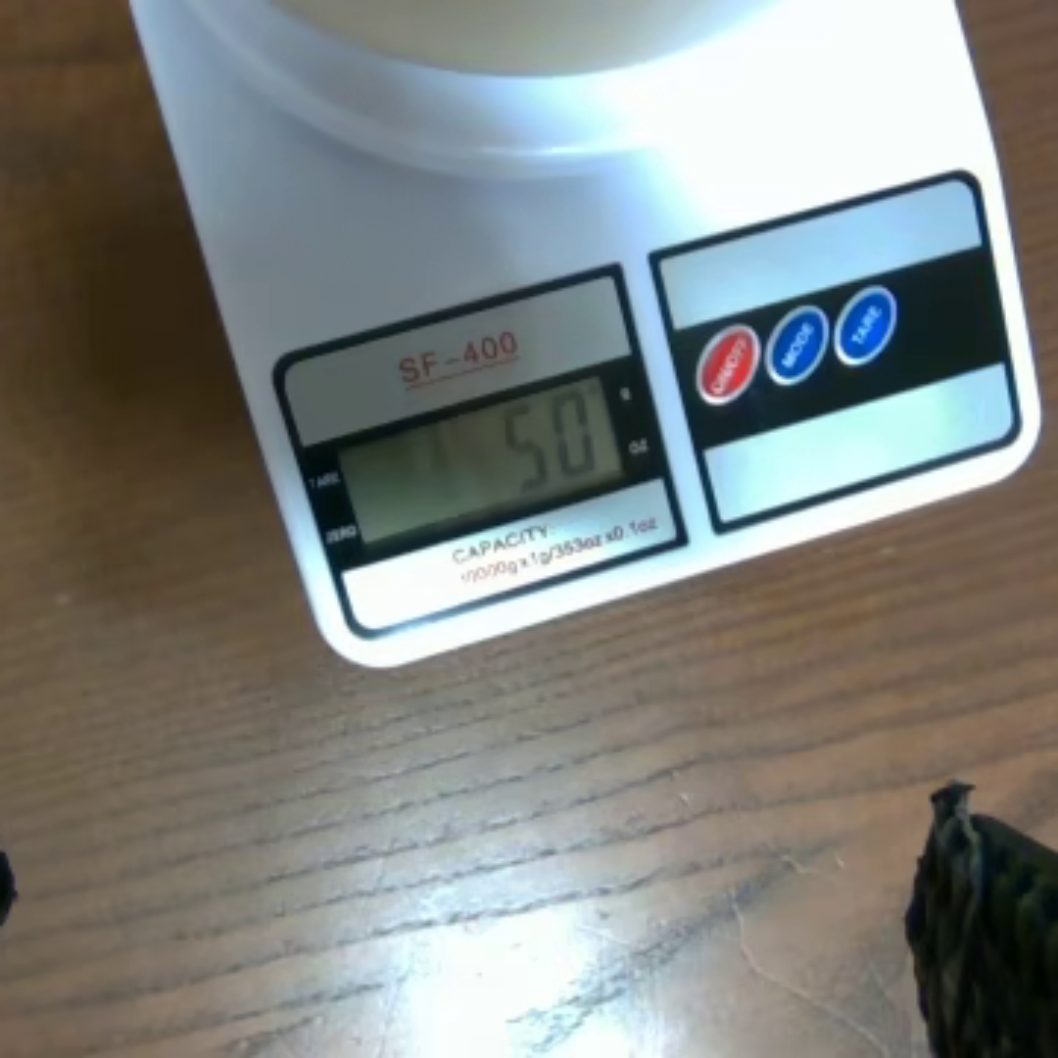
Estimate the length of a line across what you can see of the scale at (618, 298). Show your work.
Actual size ≈ 14.7 cm
Edges: (231, 342), (985, 127)
Size in the image = √((985 − 231)² + (342 − 127)²) = 784 px
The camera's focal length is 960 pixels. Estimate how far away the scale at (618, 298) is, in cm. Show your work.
Depth = focal length × actual size ÷ size in the image = 960 × 14.7 ÷ 784 = 18.0 cm
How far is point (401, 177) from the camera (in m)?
0.170
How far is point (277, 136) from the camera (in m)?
0.167
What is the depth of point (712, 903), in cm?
20.1
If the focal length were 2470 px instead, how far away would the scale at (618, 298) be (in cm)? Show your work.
Depth = focal length × actual size ÷ size in the image = 2470 × 14.7 ÷ 784 = 46.3 cm
